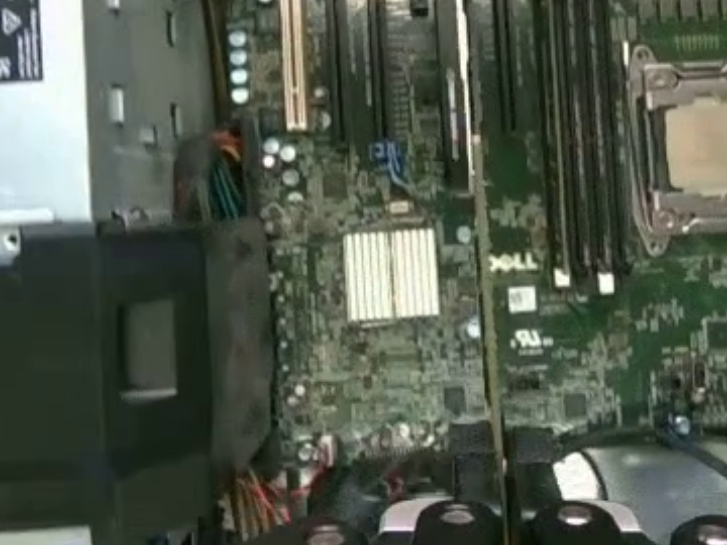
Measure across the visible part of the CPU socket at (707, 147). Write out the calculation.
Actual size ≈ 8.2 cm
Edge pixels: (703, 64), (712, 233)
Size in the image = sqrt((712 - 703)^2 + (233 - 64)^2) = 169 px
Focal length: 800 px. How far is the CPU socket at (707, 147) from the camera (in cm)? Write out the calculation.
Distance from the camera = focal length * actual size / size in the image = 800 * 8.2 / 169 = 38.8 cm
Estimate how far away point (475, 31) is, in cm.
39.3
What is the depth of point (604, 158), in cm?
39.0
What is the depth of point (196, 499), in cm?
26.3
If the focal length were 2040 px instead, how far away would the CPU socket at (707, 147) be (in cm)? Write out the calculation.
Distance from the camera = focal length * actual size / size in the image = 2040 * 8.2 / 169 = 99.0 cm
